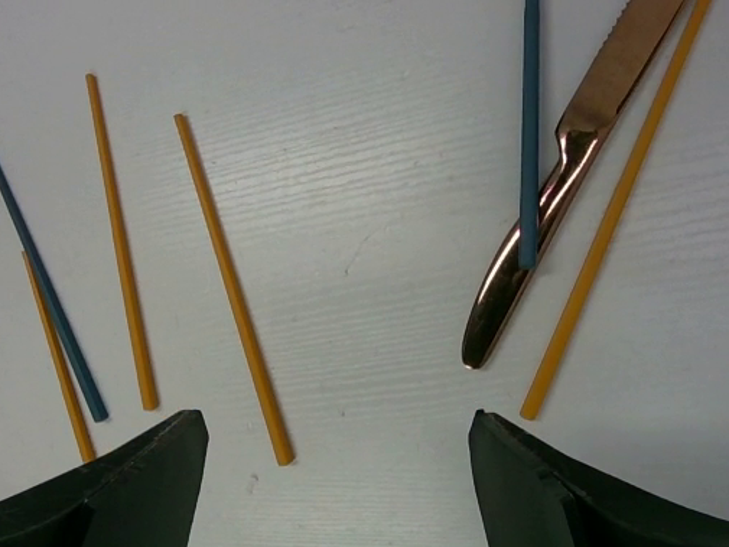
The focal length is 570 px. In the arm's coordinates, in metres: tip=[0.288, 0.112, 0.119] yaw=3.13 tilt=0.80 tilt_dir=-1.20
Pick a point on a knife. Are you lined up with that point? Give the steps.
Knife: pixel (622, 58)
Where the gripper would land, going straight down: (432, 359)
Gap right in the image: about 0.073 m
Gap up in the image: about 0.120 m
Image right, in the arm's axes = (cos(yaw), sin(yaw)) = (cos(3.13), sin(3.13)) = (-1.000, 0.012)
Image up, in the arm's axes = (-sin(yaw), cos(yaw)) = (-0.012, -1.000)
Move = gap right * image right + gap up * image up = 0.073 * (-1.000, 0.012) + 0.120 * (-0.012, -1.000) = (-0.074, -0.119) m
New position = tip + move = (0.288, 0.112) + (-0.074, -0.119) = (0.214, -0.007) m
Length of the move = sqrt((-0.074)^2 + (-0.119)^2) = 0.140 m
Lined up (within 0.02 m)? 0.140 >= 0.02, so no
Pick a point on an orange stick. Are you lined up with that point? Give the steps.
Orange stick: pixel (283, 448)
Where the gripper would land, going straight down: (432, 359)
Gap right in the image: about -0.074 m
Gap up in the image: about -0.048 m
Image right, in the arm's axes = (cos(yaw), sin(yaw)) = (cos(3.13), sin(3.13)) = (-1.000, 0.012)
Image up, in the arm's axes = (-sin(yaw), cos(yaw)) = (-0.012, -1.000)
Move = gap right * image right + gap up * image up = -0.074 * (-1.000, 0.012) + (-0.048) * (-0.012, -1.000) = (0.075, 0.047) m
New position = tip + move = (0.288, 0.112) + (0.075, 0.047) = (0.363, 0.159) m
Length of the move = sqrt(0.075^2 + 0.047^2) = 0.089 m
Lined up (within 0.02 m)? 0.089 >= 0.02, so no
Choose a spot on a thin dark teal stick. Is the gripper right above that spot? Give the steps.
Thin dark teal stick: pixel (74, 354)
Where the gripper would land, going straight down: (432, 359)
Gap right in the image: about -0.211 m
Gap up in the image: about -0.006 m
Image right, in the arm's axes = (cos(yaw), sin(yaw)) = (cos(3.13), sin(3.13)) = (-1.000, 0.012)
Image up, in the arm's axes = (-sin(yaw), cos(yaw)) = (-0.012, -1.000)
Move = gap right * image right + gap up * image up = -0.211 * (-1.000, 0.012) + (-0.006) * (-0.012, -1.000) = (0.211, 0.003) m
New position = tip + move = (0.288, 0.112) + (0.211, 0.003) = (0.499, 0.115) m
Length of the move = sqrt(0.211^2 + 0.003^2) = 0.211 m
Lined up (within 0.02 m)? 0.211 >= 0.02, so no
